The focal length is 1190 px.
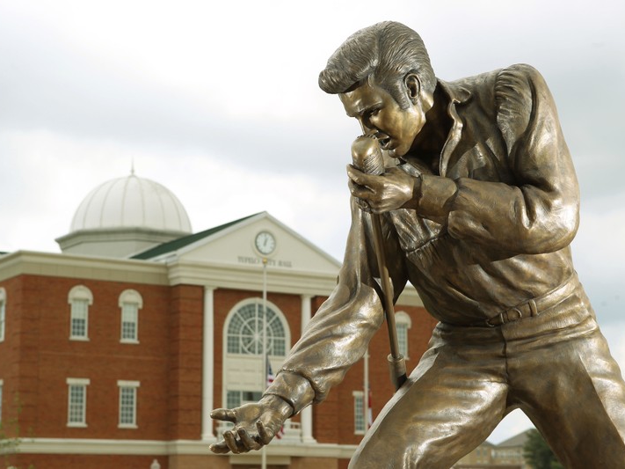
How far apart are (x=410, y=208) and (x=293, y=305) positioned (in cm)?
4518

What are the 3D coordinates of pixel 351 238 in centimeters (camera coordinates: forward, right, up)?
(479, 16, -2)

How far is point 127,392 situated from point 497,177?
43.1m

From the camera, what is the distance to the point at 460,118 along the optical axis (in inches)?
178

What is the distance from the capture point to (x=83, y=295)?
45.9m

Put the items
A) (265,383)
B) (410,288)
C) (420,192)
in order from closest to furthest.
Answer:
(420,192) → (265,383) → (410,288)

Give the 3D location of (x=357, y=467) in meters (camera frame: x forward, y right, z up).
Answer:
(4.30, 0.16, -0.84)

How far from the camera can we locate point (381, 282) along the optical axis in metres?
4.57

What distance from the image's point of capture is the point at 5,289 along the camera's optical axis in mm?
46099

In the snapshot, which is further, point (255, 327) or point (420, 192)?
point (255, 327)

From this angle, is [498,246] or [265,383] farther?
[265,383]

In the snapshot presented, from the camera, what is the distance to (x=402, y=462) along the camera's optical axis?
4.31 meters

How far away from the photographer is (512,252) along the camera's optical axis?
14.0 feet

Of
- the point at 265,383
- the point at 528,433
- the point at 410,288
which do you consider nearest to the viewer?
the point at 265,383

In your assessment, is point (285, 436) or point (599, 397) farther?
point (285, 436)

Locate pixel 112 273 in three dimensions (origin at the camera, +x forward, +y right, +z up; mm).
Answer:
(46650, -7855, -1516)

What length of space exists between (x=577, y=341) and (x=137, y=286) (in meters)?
43.3

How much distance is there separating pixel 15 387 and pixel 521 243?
42.1 m

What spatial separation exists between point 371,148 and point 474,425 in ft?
4.14

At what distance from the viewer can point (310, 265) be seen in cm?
4950

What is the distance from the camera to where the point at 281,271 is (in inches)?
1903

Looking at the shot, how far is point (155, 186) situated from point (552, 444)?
5150 cm

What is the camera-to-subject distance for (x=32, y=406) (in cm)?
4408
